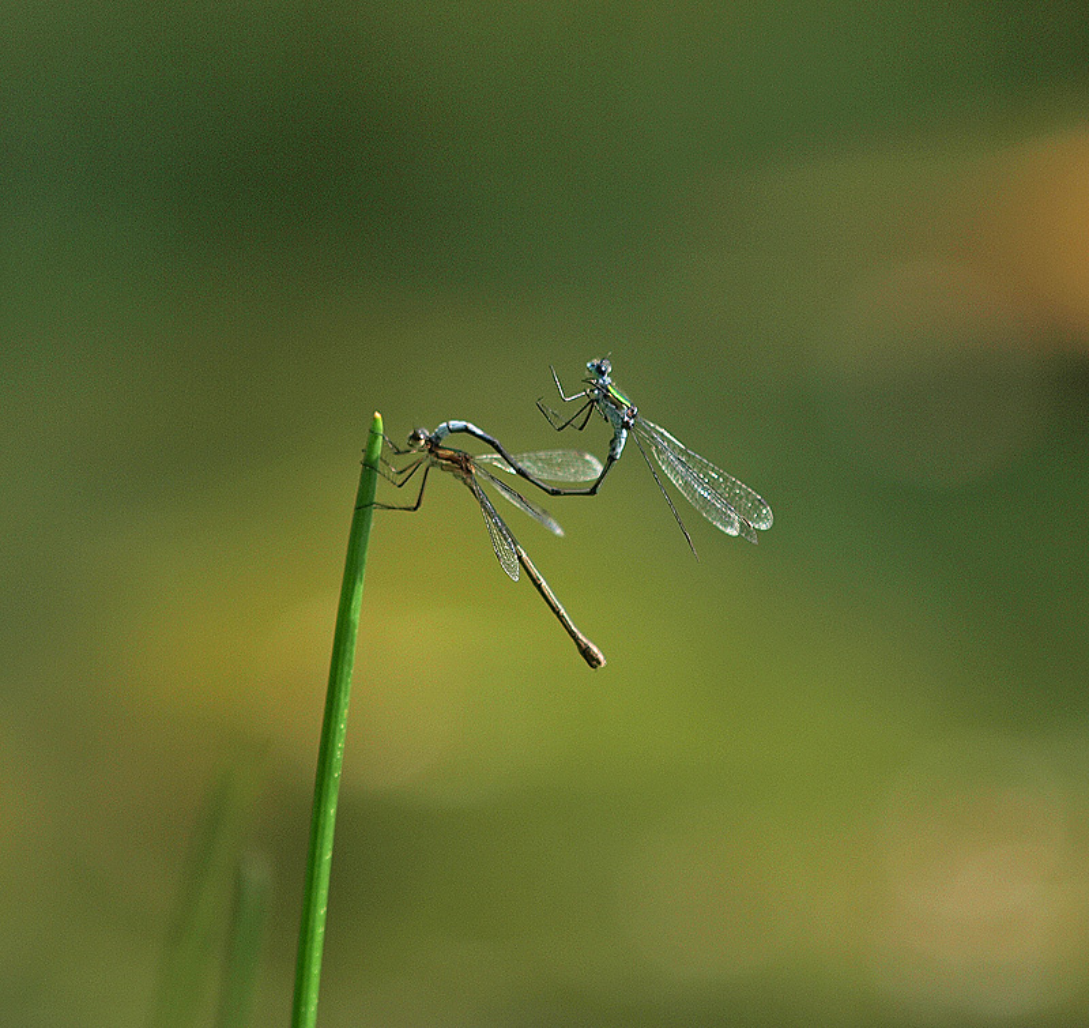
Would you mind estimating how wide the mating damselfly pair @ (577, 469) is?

0.05 m

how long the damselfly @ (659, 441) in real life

0.04 m

